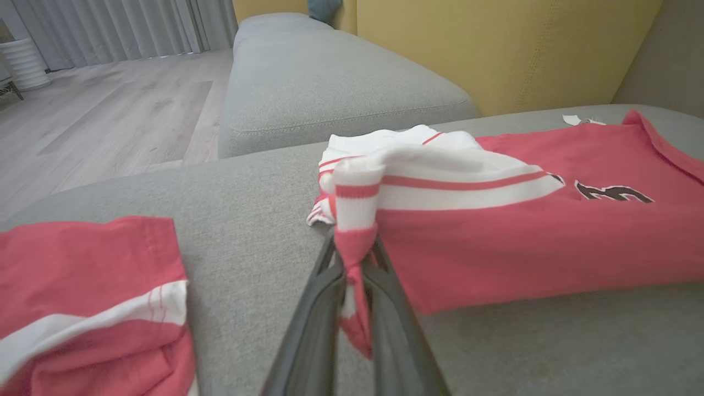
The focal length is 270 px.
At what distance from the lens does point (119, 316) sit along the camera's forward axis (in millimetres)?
128

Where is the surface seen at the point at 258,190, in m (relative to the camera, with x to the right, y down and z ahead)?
(-0.091, -0.019, 0.260)

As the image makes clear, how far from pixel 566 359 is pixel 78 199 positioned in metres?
0.452

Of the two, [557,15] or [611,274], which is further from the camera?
[557,15]

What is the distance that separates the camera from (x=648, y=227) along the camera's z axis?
0.126 meters

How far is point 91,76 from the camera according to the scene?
228.8 centimetres

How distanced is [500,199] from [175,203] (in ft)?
0.893

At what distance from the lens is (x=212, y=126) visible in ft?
4.297

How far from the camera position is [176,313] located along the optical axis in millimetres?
141

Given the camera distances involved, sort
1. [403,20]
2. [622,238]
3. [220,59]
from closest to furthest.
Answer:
[622,238] → [403,20] → [220,59]

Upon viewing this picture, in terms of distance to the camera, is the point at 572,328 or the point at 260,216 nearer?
the point at 572,328

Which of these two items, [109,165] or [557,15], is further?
[109,165]

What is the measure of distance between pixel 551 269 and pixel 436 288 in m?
0.056

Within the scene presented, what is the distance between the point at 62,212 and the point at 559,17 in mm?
771

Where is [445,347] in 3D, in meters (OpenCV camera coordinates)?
(0.051, 0.074, 0.144)

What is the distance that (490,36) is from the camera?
0.562 metres

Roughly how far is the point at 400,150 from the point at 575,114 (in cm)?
48.2

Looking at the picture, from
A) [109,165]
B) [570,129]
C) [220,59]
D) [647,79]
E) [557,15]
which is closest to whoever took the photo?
[570,129]

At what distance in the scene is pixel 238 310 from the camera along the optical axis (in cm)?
16.3

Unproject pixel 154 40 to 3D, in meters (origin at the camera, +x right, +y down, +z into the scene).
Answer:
(-2.085, -1.782, 2.720)

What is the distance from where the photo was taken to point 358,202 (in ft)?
0.260

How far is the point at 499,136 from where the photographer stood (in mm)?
309

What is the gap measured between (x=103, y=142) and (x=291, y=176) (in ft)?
4.883
